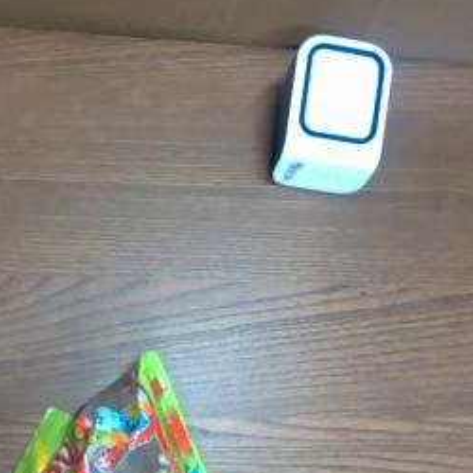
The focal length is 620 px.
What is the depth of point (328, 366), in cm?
54.8
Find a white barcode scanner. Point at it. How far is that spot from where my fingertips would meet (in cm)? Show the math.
Where the fingertips would meet: pixel (174, 455), depth ≈ 9.5 cm
White barcode scanner: pixel (337, 82), depth ≈ 55.0 cm
Ahead = object depth - fingertip depth = 55.0 - 9.5 = 45.5 cm
Right of the fingertips ≈ 14.2 cm
Down from the fingertips ≈ -17.3 cm
Straight-line distance = sqrt(ahead^2 + right^2 + down^2) = sqrt(45.5^2 + 14.2^2 + (-17.3)^2) = 50.7 cm
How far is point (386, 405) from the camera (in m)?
0.544
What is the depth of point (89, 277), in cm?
54.2
